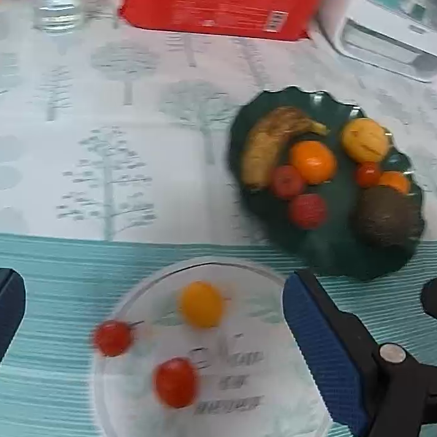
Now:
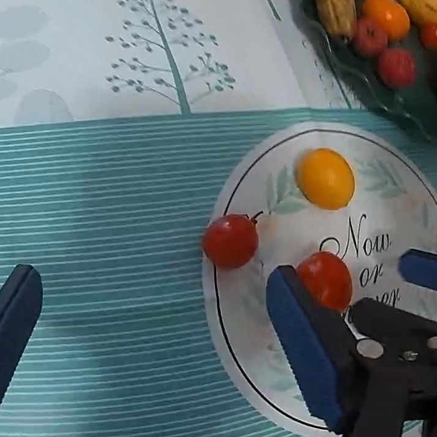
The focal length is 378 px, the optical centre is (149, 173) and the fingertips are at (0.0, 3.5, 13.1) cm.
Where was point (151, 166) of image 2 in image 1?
[74, 276]
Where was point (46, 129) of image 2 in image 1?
[8, 237]
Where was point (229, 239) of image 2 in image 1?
[112, 337]
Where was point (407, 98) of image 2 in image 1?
[318, 236]
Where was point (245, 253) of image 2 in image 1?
[121, 349]
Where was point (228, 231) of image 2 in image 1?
[112, 331]
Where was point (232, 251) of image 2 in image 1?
[113, 346]
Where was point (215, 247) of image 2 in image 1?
[101, 341]
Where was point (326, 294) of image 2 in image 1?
[175, 391]
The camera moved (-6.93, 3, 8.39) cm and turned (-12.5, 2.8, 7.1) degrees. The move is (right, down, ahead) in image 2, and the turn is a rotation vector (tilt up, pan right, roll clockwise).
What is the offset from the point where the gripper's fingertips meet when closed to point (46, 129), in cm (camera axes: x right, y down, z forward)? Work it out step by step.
Same point in image 1: (8, 237)
Lens distortion: too large to triangulate
Depth ≈ 21.7 cm
Right of the camera ≈ -6.1 cm
Down from the camera ≈ -2.6 cm
From the fingertips = (right, down, depth) − fingertips = (-6.1, -2.6, 21.7) − (0.0, 3.5, 13.1) = (-6.1, -6.1, 8.6) cm
Would the fingertips close on that exact spot? no
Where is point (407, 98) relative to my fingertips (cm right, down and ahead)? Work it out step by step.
Same point in image 1: (318, 236)
Lens distortion: too large to triangulate
Depth ≈ 25.3 cm
Right of the camera ≈ 21.2 cm
Down from the camera ≈ -6.2 cm
From the fingertips = (right, down, depth) − fingertips = (21.2, -6.2, 25.3) − (0.0, 3.5, 13.1) = (21.2, -9.7, 12.2) cm
Would the fingertips close on that exact spot? no
